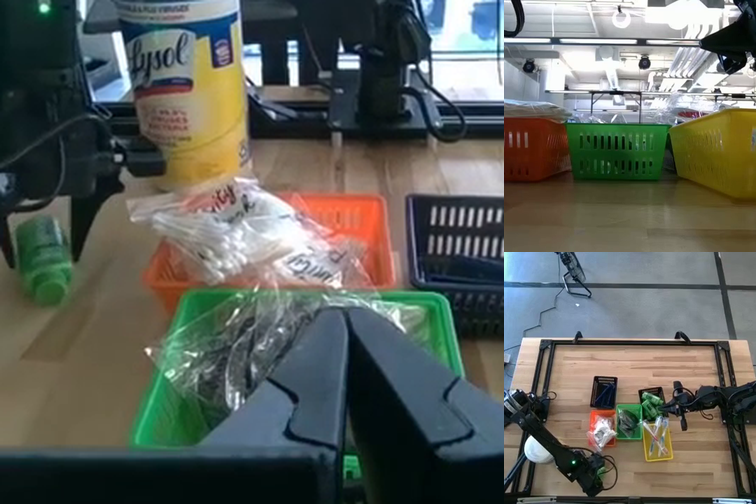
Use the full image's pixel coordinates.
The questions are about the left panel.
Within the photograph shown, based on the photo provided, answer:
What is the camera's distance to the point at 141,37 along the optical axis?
0.458 m

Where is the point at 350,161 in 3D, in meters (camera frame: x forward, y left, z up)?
(0.578, -0.106, 0.096)

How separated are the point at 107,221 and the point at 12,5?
0.209m

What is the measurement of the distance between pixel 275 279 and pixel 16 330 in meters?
0.201

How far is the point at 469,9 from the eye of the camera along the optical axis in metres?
3.084

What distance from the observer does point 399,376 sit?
0.074m

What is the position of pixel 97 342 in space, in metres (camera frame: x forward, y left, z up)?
(0.386, 0.104, -0.061)

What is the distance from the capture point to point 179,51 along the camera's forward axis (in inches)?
18.07

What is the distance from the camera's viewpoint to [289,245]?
1.138 feet

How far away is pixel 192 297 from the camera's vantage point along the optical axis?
325 mm

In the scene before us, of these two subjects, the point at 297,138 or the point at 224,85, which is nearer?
the point at 224,85

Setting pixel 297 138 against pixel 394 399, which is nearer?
pixel 394 399

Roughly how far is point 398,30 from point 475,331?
1.120 feet

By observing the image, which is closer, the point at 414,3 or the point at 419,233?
the point at 419,233

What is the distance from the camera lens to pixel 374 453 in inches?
3.21

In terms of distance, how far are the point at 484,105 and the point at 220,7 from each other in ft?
1.193

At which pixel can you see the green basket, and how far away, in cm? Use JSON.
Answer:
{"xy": [190, 387], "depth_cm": 28.4}

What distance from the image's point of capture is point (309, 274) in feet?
1.085
